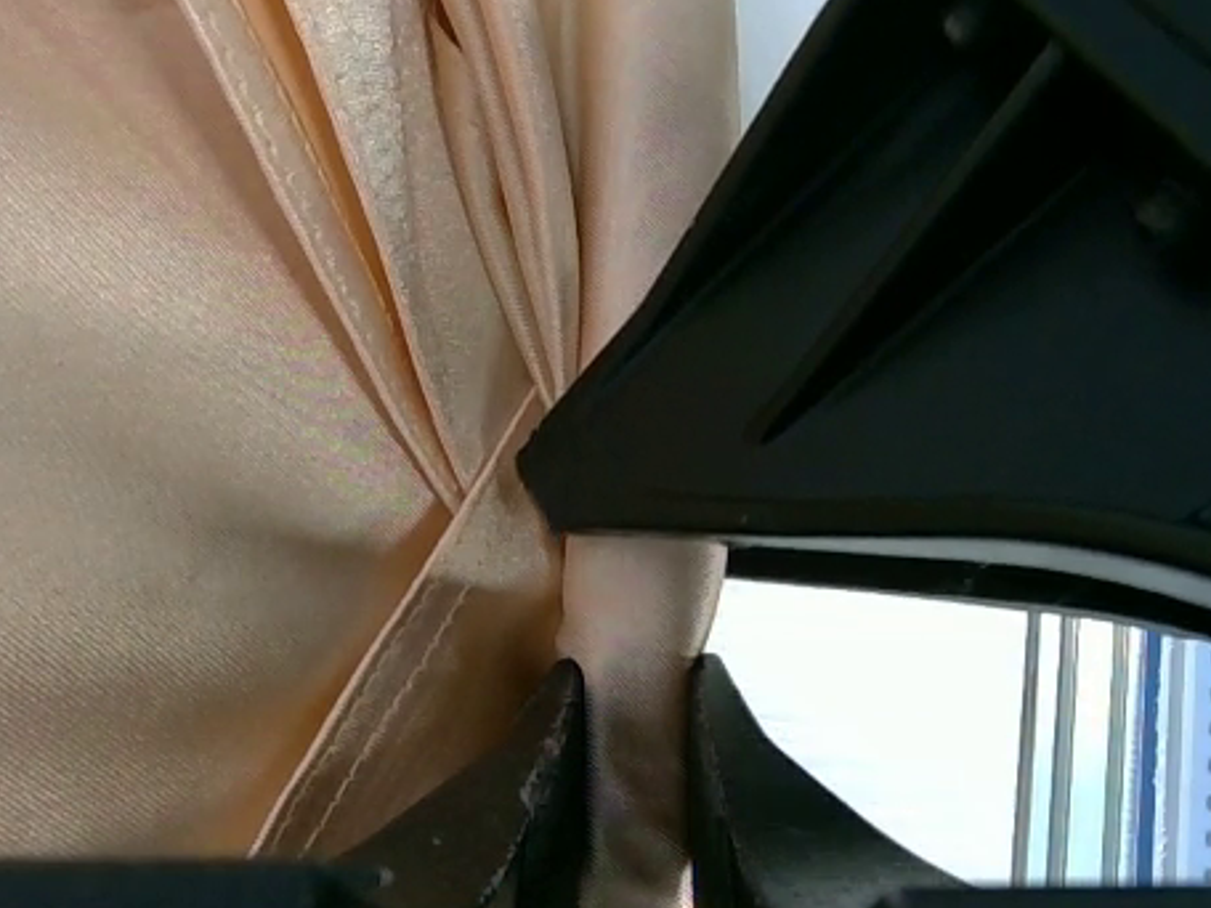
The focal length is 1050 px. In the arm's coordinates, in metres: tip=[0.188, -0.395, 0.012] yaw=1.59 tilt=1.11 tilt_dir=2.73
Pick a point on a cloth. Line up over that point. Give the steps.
Cloth: pixel (208, 234)
Going straight down, the gripper lands at: (627, 681)
Gap right in the picture ≈ -0.057 m
Gap up in the picture ≈ 0.054 m
Picture right, in the arm's axes = (cos(yaw), sin(yaw)) = (cos(1.59), sin(1.59)) = (-0.019, 1.000)
Picture up, in the arm's axes = (-sin(yaw), cos(yaw)) = (-1.000, -0.019)
Move = gap right * picture right + gap up * picture up = -0.057 * (-0.019, 1.000) + 0.054 * (-1.000, -0.019) = (-0.053, -0.058) m
Target = tip + move = (0.188, -0.395) + (-0.053, -0.058) = (0.135, -0.453) m
Length of the move = sqrt((-0.053)^2 + (-0.058)^2) = 0.079 m
Already lined up (within 0.02 m)? 0.079 >= 0.02, so no
